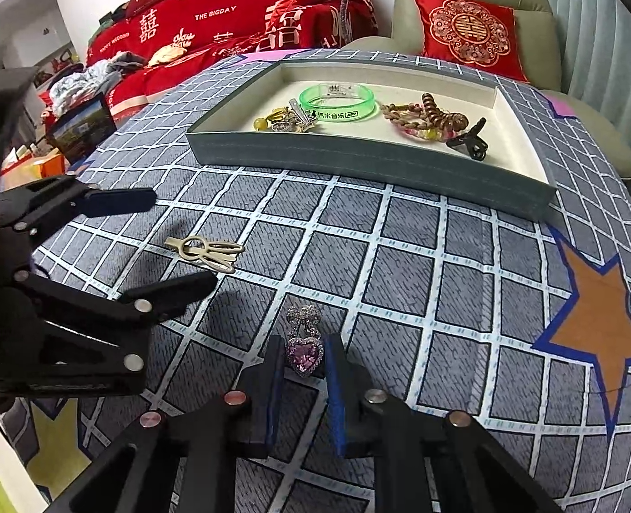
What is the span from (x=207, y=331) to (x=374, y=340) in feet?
0.286

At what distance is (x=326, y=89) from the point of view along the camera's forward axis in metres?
0.271

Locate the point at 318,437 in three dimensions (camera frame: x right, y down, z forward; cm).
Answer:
(0.2, 7.9, 10.4)

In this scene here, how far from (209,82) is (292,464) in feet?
1.751

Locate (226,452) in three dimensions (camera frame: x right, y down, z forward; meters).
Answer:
(-0.021, 0.047, 0.053)

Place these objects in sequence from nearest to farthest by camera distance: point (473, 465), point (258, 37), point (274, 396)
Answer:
point (473, 465) → point (274, 396) → point (258, 37)

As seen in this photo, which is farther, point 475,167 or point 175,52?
point 175,52

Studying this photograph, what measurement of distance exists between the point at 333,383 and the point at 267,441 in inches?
1.25

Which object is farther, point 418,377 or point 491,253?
point 491,253

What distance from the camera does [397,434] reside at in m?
0.059

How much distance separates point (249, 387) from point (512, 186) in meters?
0.189

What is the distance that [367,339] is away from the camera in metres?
0.129

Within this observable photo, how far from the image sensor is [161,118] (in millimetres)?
340

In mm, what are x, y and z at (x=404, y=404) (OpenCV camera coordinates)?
(27, 43, 71)

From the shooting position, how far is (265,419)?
0.067 metres

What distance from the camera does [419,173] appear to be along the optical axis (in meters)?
0.173

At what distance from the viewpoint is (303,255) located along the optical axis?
0.161 m

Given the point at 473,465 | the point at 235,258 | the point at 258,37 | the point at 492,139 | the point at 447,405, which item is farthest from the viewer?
the point at 258,37

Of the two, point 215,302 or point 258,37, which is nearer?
point 215,302

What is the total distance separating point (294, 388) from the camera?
0.388 ft

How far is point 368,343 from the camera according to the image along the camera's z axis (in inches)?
5.03

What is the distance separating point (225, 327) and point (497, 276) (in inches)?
6.18

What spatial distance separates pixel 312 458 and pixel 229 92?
43.6cm
